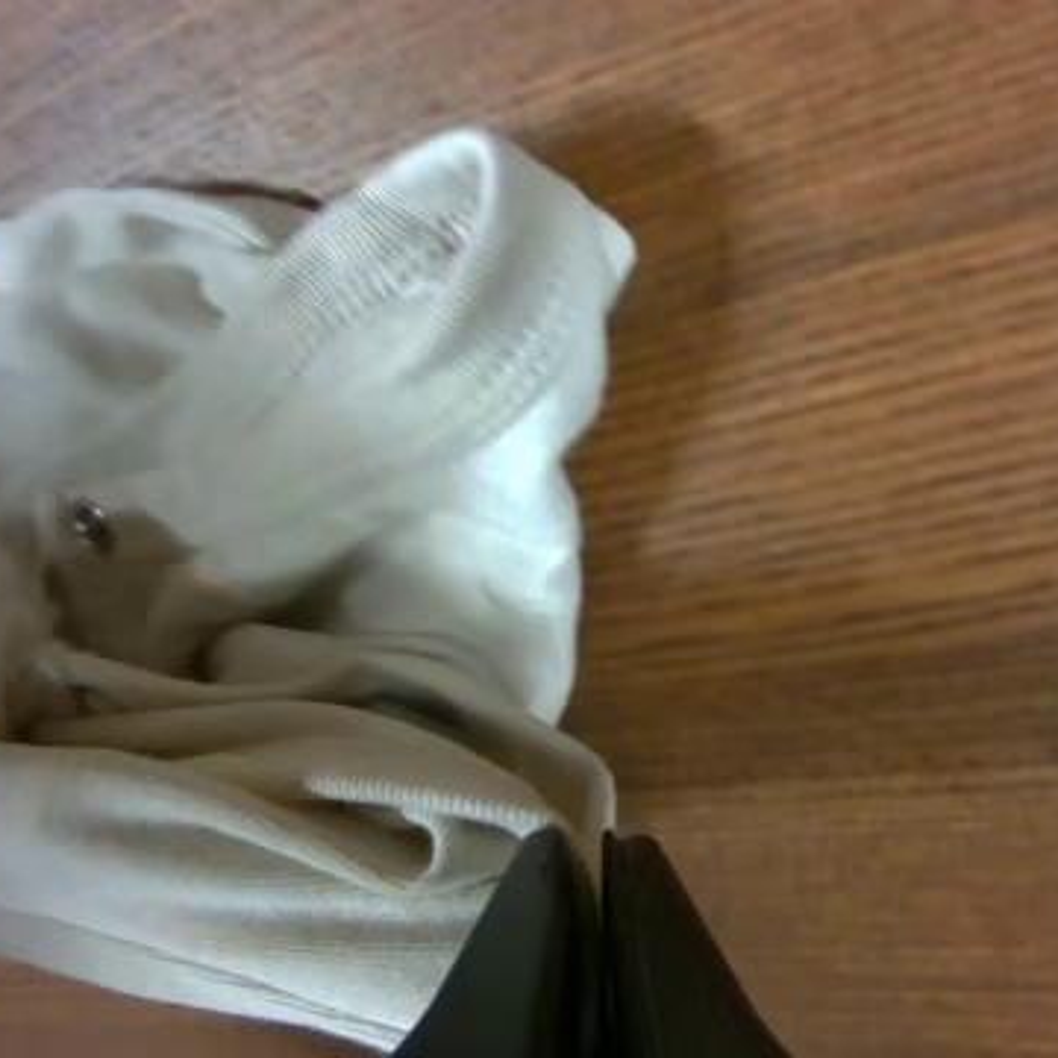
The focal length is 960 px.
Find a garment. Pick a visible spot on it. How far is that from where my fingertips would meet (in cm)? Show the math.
Where the fingertips would meet: at (606, 876), depth ≈ 9.5 cm
Garment: at (130, 515), depth ≈ 15.3 cm
Ahead = object depth - fingertip depth = 15.3 - 9.5 = 5.8 cm
Right of the fingertips ≈ -7.7 cm
Down from the fingertips ≈ -3.6 cm
Total distance = sqrt(ahead^2 + right^2 + down^2) = sqrt(5.8^2 + (-7.7)^2 + (-3.6)^2) = 10.3 cm
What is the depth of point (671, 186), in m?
0.120
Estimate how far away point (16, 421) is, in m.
0.155
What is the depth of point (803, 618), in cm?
13.4
